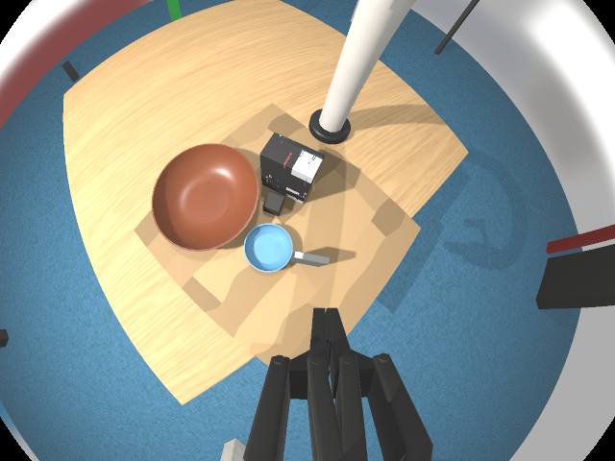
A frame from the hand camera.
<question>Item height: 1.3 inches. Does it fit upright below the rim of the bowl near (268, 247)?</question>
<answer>Nope.</answer>
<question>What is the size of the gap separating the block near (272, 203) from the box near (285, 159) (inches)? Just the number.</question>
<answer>0.5</answer>
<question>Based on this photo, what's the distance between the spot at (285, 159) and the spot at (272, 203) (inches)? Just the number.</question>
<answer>3.5</answer>
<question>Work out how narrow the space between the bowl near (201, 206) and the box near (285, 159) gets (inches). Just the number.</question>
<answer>0.3</answer>
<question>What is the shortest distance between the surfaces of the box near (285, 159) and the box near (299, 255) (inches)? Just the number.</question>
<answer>3.8</answer>
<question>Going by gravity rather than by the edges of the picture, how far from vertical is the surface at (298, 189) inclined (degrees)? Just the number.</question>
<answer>0</answer>
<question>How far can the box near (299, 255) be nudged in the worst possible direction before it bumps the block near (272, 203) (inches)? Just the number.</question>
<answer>2.9</answer>
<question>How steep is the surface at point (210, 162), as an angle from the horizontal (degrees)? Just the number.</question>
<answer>38</answer>
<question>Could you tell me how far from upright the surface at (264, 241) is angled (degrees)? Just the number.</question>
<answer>90</answer>
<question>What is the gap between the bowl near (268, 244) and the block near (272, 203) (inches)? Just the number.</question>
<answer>0.8</answer>
